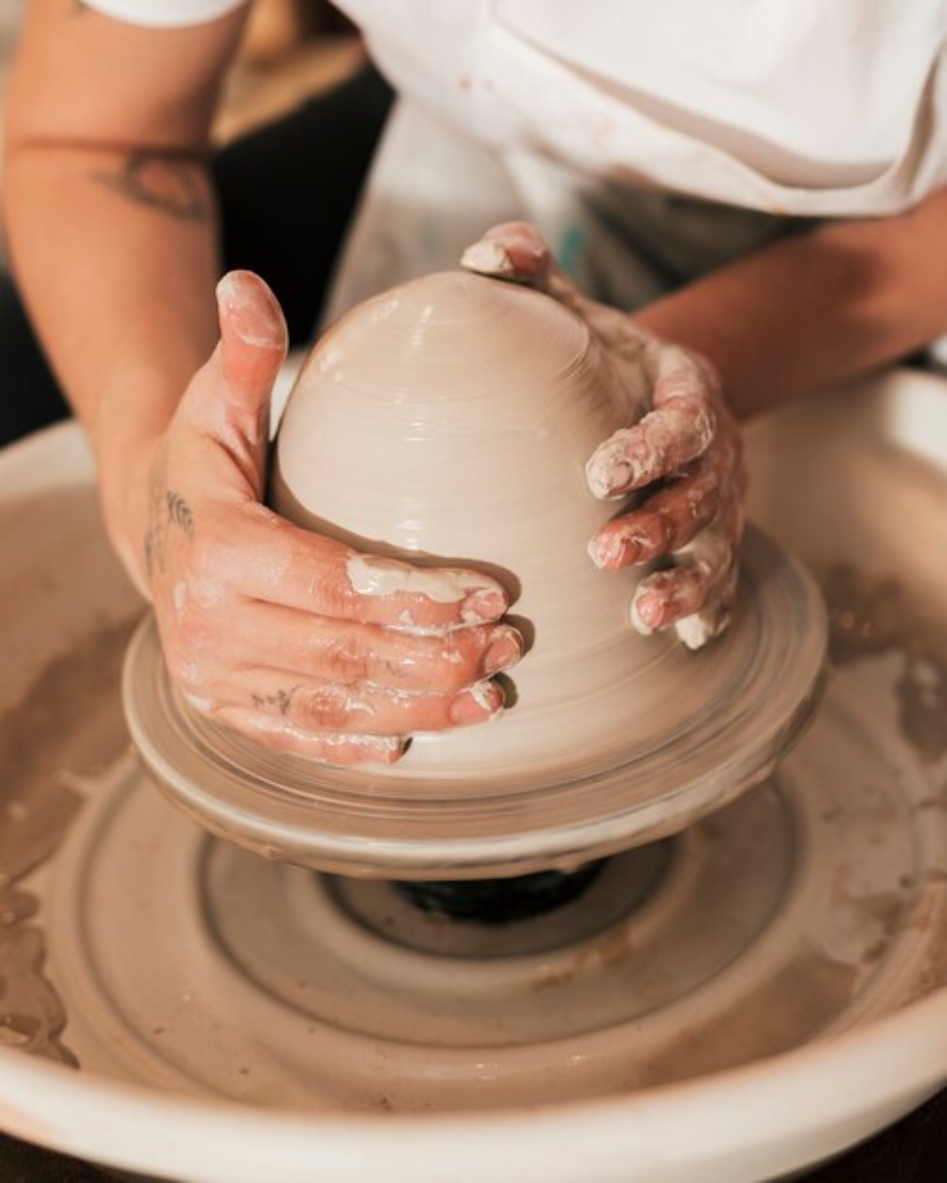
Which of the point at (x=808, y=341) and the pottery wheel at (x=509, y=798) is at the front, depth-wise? pottery wheel at (x=509, y=798)
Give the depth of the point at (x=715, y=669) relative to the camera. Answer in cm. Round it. 77
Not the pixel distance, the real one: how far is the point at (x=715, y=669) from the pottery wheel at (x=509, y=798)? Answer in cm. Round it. 10
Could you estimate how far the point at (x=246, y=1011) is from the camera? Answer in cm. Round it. 79
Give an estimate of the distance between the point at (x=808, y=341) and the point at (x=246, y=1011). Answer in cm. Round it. 37
